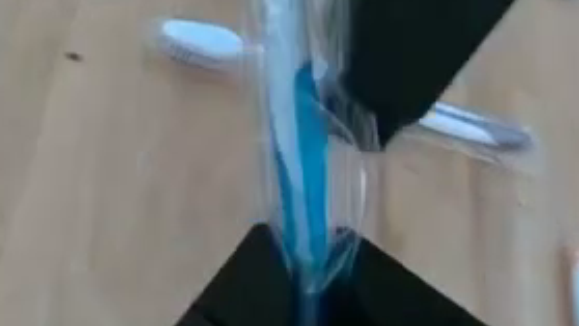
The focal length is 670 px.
How far are the surface at x=42, y=48 and the surface at x=376, y=297 from each other in centimeters? No need to be exact. Tell me briefly.
As the crow flies, the surface at x=42, y=48 to the surface at x=376, y=297 is 20cm.
how far the surface at x=374, y=100 from the surface at x=96, y=239
I need it in centimeters. No need to be exact. Tell me briefly.
The straight-line distance between the surface at x=374, y=100 and the surface at x=96, y=239 is 16cm.
How far does the surface at x=559, y=138 lie from the point of view of this shot in centimeters? No need to be exact. Tell me briefly.
In this image, the depth of the surface at x=559, y=138 is roughly 35cm.
